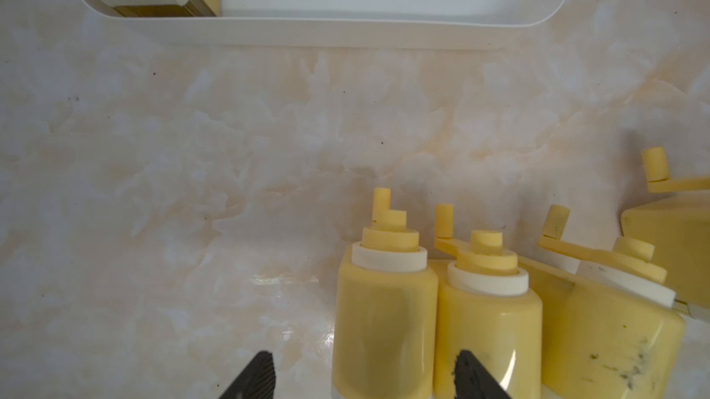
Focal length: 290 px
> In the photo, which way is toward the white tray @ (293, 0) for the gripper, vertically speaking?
up
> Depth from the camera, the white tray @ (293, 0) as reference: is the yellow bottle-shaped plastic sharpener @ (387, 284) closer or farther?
closer
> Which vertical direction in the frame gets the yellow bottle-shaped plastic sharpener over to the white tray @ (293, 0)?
up
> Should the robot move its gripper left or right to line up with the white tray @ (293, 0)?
left
